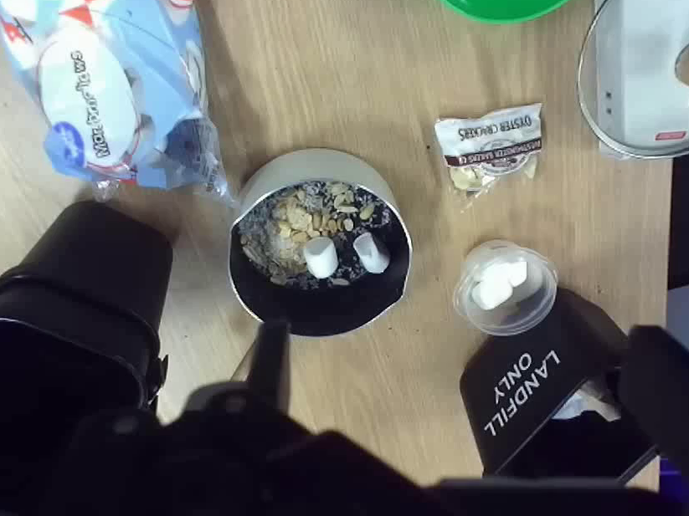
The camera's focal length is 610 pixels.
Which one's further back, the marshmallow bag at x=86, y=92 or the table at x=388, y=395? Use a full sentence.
Of the marshmallow bag at x=86, y=92 and the table at x=388, y=395, the one with the larger depth is the table.

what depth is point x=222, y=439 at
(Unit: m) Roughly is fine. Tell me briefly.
The camera sees point x=222, y=439 at a depth of 0.11 m.

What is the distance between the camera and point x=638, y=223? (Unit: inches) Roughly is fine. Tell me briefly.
The depth of point x=638, y=223 is 25 in.

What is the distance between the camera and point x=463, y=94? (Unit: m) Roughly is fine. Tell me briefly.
The distance between the lens and point x=463, y=94 is 0.56 m.

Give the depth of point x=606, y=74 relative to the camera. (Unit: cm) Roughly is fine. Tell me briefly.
Measured from the camera, point x=606, y=74 is 53 cm away.

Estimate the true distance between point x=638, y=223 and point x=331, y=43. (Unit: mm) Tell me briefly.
From point x=638, y=223 to point x=331, y=43 it is 370 mm.

